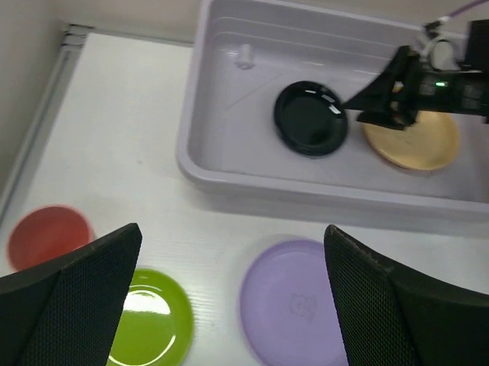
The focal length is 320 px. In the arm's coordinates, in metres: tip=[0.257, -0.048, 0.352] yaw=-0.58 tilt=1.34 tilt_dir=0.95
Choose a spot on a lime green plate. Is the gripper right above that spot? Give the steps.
Lime green plate: pixel (146, 328)
Where the gripper would land: (199, 309)
Offset right in the picture ≈ -0.070 m
Offset up in the picture ≈ -0.028 m
Picture right, in the arm's axes = (cos(yaw), sin(yaw)) = (cos(-0.58), sin(-0.58)) = (0.836, -0.548)
Picture up, in the arm's axes = (-sin(yaw), cos(yaw)) = (0.548, 0.836)
Move = offset right × picture right + offset up × picture up = -0.070 × (0.836, -0.548) + (-0.028) × (0.548, 0.836) = (-0.074, 0.015) m
New position = tip + move = (0.257, -0.048) + (-0.074, 0.015) = (0.183, -0.033) m
Distance to move = √((-0.074)² + 0.015²) = 0.076 m
Lined up (within 0.02 m)? 0.076 ≥ 0.02, so no
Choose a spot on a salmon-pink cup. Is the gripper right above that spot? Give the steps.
Salmon-pink cup: pixel (49, 237)
Where the gripper would land: (199, 309)
Offset right in the picture ≈ -0.196 m
Offset up in the picture ≈ 0.070 m
Picture right, in the arm's axes = (cos(yaw), sin(yaw)) = (cos(-0.58), sin(-0.58)) = (0.836, -0.548)
Picture up, in the arm's axes = (-sin(yaw), cos(yaw)) = (0.548, 0.836)
Move = offset right × picture right + offset up × picture up = -0.196 × (0.836, -0.548) + 0.070 × (0.548, 0.836) = (-0.125, 0.166) m
New position = tip + move = (0.257, -0.048) + (-0.125, 0.166) = (0.132, 0.118) m
Distance to move = √((-0.125)² + 0.166²) = 0.208 m
Lined up (within 0.02 m)? 0.208 ≥ 0.02, so no
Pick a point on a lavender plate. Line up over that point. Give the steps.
Lavender plate: pixel (296, 307)
Where the gripper would land: (199, 309)
Offset right in the picture ≈ 0.141 m
Offset up in the picture ≈ 0.005 m
Picture right, in the arm's axes = (cos(yaw), sin(yaw)) = (cos(-0.58), sin(-0.58)) = (0.836, -0.548)
Picture up, in the arm's axes = (-sin(yaw), cos(yaw)) = (0.548, 0.836)
Move = offset right × picture right + offset up × picture up = 0.141 × (0.836, -0.548) + 0.005 × (0.548, 0.836) = (0.121, -0.073) m
New position = tip + move = (0.257, -0.048) + (0.121, -0.073) = (0.378, -0.121) m
Distance to move = √(0.121² + (-0.073)²) = 0.141 m
Already lined up (within 0.02 m)? 0.141 ≥ 0.02, so no
